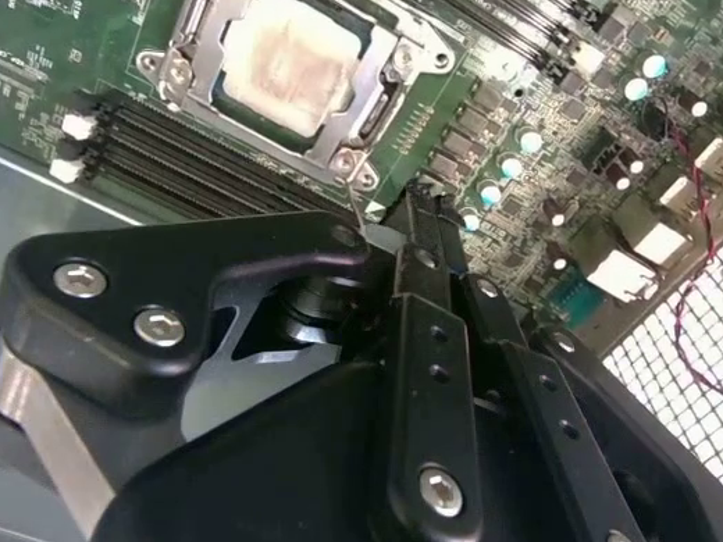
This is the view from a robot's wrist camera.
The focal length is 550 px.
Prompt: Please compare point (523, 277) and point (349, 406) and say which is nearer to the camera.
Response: point (349, 406)

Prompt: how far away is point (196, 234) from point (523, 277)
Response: 18.6 centimetres

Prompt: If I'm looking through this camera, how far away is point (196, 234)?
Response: 9.1 centimetres

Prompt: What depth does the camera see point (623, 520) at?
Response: 7.0 centimetres

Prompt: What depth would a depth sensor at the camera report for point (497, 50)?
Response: 19.4 centimetres

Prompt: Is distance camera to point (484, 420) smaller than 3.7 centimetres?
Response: no

